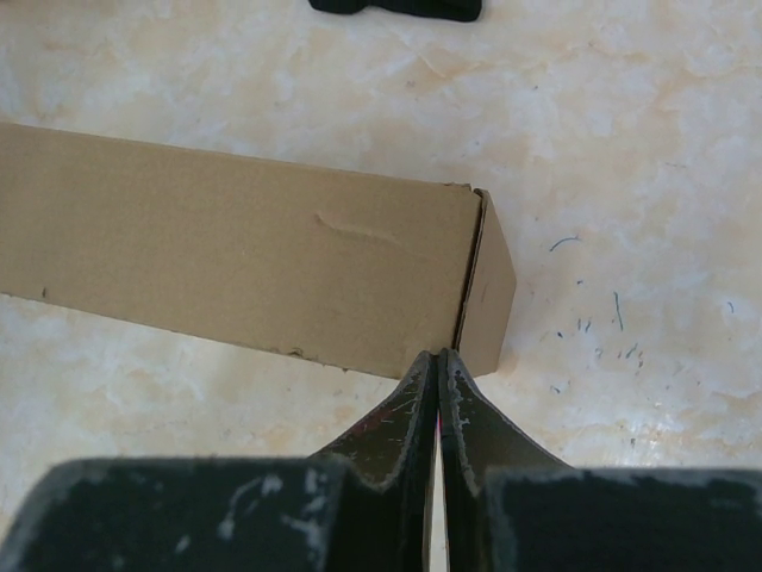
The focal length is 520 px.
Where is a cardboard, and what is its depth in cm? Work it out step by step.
Position in the image: (331, 267)
Endpoints: (212, 338), (237, 157)
Span in the image = √((237 − 212)² + (338 − 157)²) = 183 px
Real span ≈ 5.9 cm
Distance = focal length × real span / span in the image = 520 × 5.9 / 183 = 16.8 cm
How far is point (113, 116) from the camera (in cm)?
39.6
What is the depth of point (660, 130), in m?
0.330
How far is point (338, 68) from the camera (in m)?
0.371
